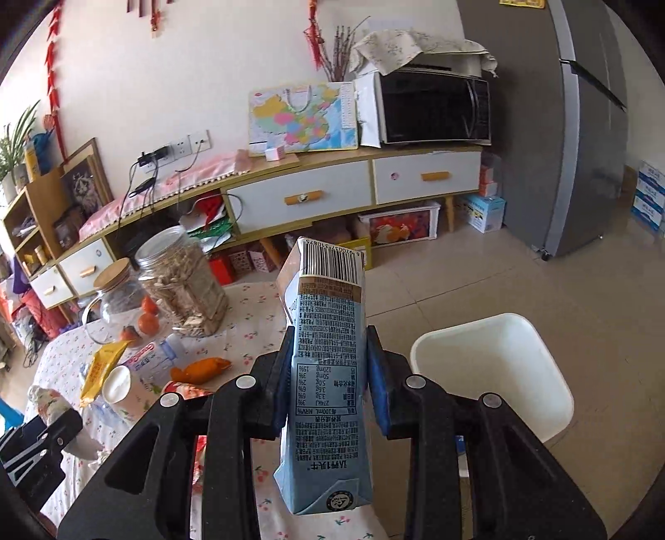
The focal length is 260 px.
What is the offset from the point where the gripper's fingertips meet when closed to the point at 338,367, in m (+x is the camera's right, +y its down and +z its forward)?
(0.001, -0.001, -0.039)

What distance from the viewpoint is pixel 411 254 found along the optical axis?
97.3 centimetres

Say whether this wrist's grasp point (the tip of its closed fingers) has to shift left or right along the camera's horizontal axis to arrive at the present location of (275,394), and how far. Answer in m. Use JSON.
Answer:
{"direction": "left", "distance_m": 0.019}

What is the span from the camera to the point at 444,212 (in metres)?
1.050

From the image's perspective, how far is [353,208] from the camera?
87.8cm

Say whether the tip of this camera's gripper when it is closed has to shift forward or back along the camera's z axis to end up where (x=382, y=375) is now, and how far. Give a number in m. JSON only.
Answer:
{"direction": "back", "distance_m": 0.048}

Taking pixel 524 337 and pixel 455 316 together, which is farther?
pixel 455 316

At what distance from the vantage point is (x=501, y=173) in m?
0.922

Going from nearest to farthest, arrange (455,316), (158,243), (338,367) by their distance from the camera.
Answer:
(338,367), (158,243), (455,316)

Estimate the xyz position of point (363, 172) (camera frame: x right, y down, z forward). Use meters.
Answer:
(0.103, -0.328, 0.807)

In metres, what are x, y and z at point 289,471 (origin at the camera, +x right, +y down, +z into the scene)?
(-0.015, 0.069, 0.067)

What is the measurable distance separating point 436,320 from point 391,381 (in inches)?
27.40

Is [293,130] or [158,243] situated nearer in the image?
[158,243]

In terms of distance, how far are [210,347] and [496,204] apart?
1.184 meters

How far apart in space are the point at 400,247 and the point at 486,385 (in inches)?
26.83

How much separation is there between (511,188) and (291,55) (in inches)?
42.67

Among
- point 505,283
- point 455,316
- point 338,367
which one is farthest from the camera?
point 505,283

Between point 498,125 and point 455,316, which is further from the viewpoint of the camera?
point 498,125

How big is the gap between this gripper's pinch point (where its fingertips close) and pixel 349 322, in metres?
0.033

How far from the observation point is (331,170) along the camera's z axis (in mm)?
780

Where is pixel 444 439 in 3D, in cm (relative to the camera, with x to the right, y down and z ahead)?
(2.8, 4.2, 5.0)

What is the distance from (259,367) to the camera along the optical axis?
0.278 ft

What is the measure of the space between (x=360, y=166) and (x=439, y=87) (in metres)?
0.403

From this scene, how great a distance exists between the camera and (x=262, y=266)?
1.008 meters

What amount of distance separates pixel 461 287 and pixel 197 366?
0.796m

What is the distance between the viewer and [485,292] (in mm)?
750

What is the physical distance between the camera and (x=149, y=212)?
2.274 ft
